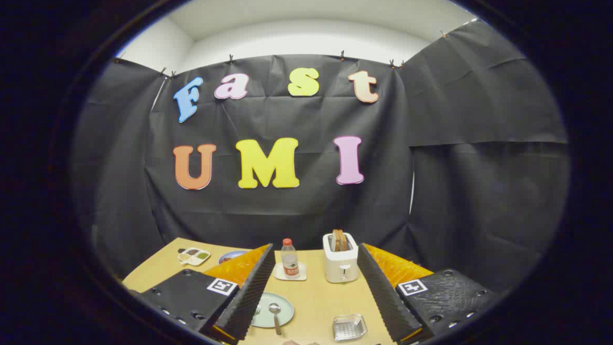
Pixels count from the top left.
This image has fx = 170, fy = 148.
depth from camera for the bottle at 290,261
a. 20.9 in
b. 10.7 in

a

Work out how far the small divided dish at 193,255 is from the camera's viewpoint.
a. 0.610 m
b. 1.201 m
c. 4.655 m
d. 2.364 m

a

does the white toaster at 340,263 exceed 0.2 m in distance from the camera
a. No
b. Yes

b

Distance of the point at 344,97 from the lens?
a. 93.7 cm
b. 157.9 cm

a

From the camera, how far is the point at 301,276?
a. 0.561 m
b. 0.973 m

a

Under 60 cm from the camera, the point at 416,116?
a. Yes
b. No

b

